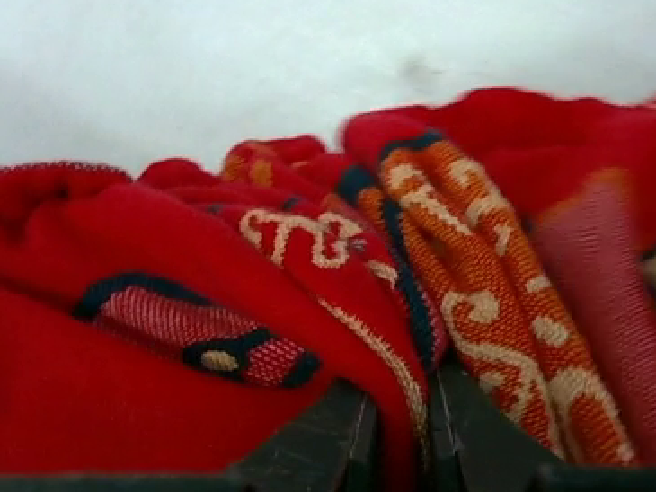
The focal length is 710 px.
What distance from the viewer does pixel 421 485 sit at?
113 millimetres

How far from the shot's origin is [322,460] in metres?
0.083

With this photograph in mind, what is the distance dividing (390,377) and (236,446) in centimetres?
3.5

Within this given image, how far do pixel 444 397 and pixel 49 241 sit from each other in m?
0.096

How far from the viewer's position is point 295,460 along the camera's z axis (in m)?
0.083

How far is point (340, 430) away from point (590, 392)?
2.37 inches

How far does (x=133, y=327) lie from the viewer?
0.146 meters

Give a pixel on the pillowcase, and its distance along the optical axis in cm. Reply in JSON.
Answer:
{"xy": [423, 334], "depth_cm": 12.8}

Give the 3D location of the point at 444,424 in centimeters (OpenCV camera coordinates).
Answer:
(1.6, 2.5, 9.6)

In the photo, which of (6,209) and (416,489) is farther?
(6,209)

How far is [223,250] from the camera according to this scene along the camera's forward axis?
139 millimetres

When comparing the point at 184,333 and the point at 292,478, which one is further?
the point at 184,333

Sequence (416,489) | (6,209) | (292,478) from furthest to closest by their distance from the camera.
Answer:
(6,209) → (416,489) → (292,478)

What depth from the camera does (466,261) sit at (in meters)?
0.139

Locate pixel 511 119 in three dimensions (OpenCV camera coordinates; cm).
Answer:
(5.3, -3.7, 20.0)

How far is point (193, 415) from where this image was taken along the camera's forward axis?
136mm

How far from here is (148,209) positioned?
152 millimetres
